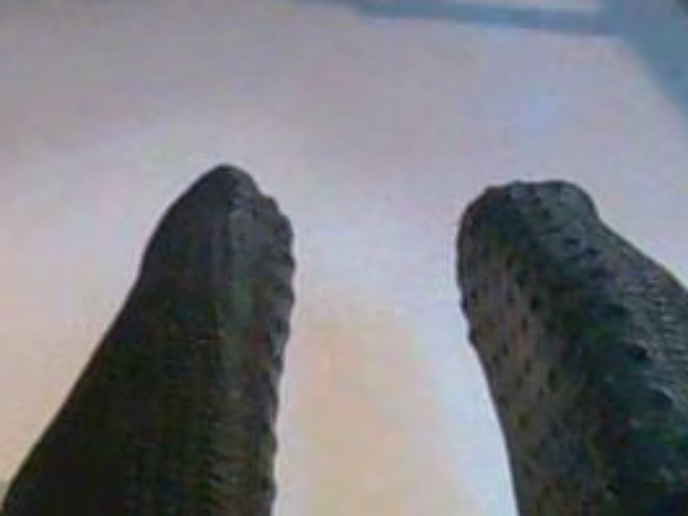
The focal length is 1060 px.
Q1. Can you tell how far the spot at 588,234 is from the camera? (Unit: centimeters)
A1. I'd estimate 8.8cm.

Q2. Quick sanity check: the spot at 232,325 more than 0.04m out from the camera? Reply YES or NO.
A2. YES

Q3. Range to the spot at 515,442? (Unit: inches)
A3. Maybe 3.6in.

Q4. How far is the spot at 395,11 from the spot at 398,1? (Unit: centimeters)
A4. Best guess: 1.5cm.

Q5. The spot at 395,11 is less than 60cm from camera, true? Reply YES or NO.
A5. YES

